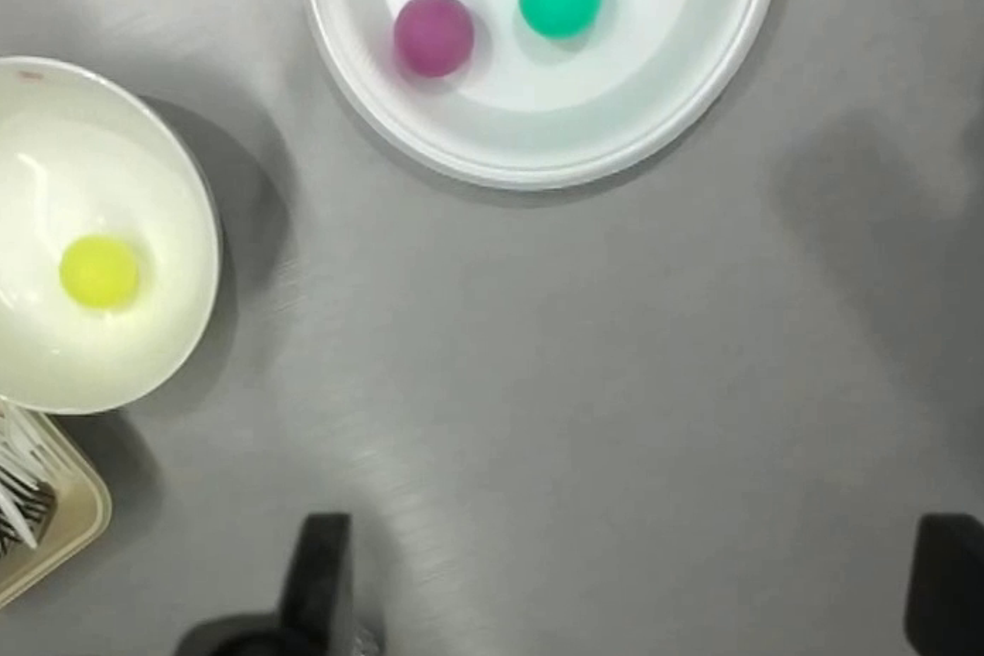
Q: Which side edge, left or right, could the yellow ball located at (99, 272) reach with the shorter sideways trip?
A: Left
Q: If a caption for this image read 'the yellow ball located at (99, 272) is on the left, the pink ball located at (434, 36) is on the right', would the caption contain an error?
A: No
